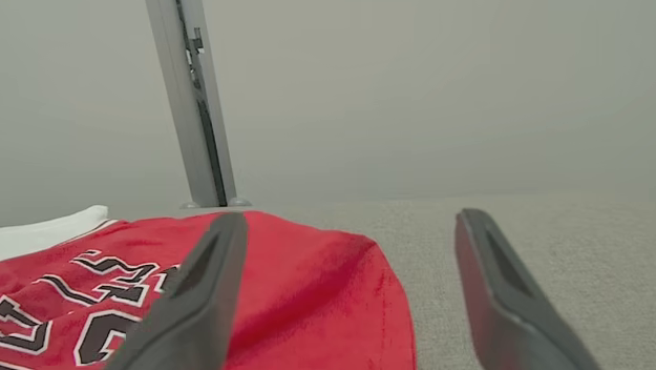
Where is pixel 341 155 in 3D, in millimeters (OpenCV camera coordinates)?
(20, -45, 775)

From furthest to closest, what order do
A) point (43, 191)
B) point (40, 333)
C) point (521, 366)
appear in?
point (43, 191) → point (40, 333) → point (521, 366)

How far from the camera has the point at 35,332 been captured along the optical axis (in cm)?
30.4

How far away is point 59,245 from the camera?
1.396ft

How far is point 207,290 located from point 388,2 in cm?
65.2

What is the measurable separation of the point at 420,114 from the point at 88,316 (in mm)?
528

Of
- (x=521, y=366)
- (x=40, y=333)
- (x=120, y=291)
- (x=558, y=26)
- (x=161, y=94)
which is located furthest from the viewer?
(x=161, y=94)

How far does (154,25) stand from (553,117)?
0.563m

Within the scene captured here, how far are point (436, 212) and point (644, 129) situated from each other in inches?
16.52

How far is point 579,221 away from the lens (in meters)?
0.428

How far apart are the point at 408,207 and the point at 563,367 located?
413 millimetres

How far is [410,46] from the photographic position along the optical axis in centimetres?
69.5

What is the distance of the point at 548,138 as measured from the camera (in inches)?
28.39

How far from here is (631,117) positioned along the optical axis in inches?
27.19

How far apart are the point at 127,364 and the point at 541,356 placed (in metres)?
0.056

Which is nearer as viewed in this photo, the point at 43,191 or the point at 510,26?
the point at 510,26

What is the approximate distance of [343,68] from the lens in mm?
719

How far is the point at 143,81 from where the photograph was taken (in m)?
0.750

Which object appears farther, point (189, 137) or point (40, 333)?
point (189, 137)

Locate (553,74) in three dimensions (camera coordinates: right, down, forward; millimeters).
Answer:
(302, -149, 684)

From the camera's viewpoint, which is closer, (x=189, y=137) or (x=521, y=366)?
(x=521, y=366)

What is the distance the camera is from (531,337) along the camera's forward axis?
74 millimetres

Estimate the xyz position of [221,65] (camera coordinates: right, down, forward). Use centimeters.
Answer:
(-15.0, -16.9, 74.0)
